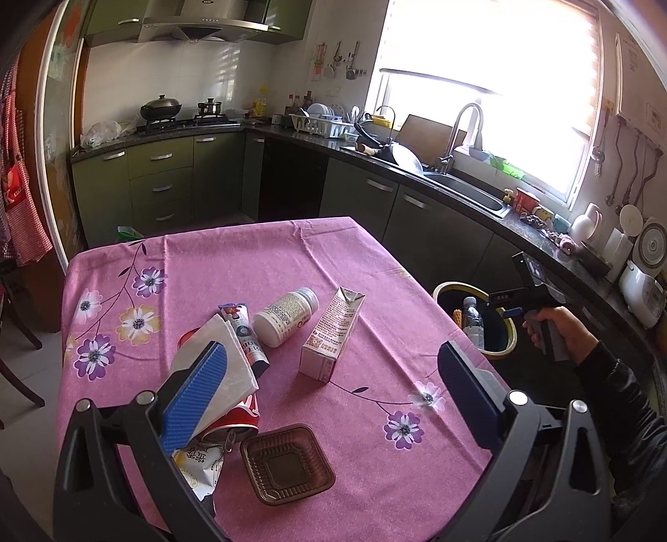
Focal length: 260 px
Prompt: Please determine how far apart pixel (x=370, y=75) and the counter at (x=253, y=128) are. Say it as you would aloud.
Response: Ninety-one centimetres

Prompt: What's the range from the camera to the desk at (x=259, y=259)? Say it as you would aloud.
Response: Forty-five centimetres

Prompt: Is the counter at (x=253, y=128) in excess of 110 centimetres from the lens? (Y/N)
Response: Y

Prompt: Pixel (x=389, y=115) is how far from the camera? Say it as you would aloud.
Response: One hundred forty-five centimetres

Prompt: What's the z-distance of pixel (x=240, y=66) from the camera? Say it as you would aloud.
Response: One hundred sixty-one centimetres

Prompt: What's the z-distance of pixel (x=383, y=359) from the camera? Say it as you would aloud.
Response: Thirty-two centimetres

